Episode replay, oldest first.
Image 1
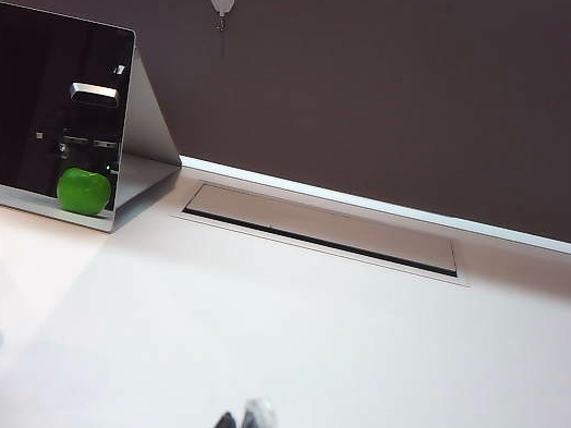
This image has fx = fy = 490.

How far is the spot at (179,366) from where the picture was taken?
43.6 cm.
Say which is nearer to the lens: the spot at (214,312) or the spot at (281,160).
The spot at (214,312).
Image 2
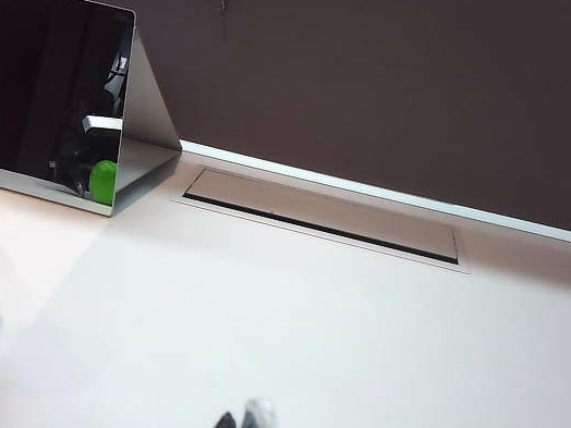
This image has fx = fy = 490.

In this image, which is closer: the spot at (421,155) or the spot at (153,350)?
The spot at (153,350).
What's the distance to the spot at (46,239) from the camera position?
53.7 cm.
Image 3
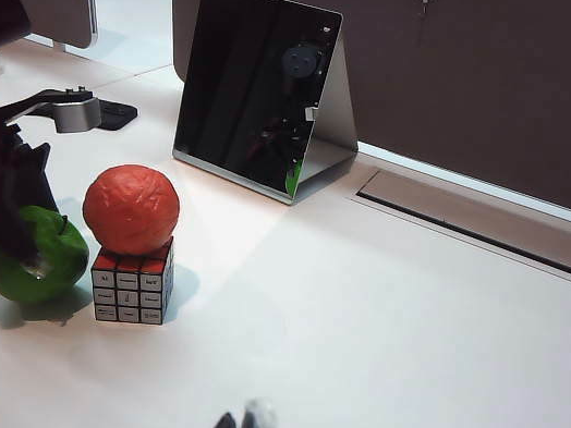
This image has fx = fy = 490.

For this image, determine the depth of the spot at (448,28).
65.5 cm.
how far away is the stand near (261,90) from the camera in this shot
62.6 cm.
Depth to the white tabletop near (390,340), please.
45.6 cm.
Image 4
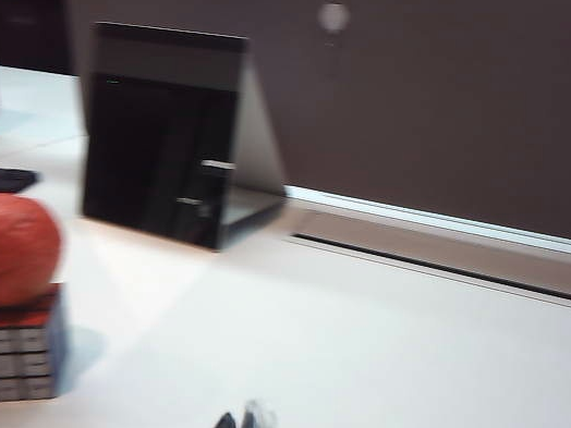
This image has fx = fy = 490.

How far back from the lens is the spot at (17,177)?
69.6 cm.
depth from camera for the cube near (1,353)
30.7 cm.
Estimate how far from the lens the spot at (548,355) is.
42.3 cm.
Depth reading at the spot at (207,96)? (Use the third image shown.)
66.0 cm.
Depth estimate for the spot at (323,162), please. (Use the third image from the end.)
75.0 cm.
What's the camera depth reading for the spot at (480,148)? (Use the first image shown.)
68.5 cm.
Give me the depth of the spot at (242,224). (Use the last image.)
63.8 cm.
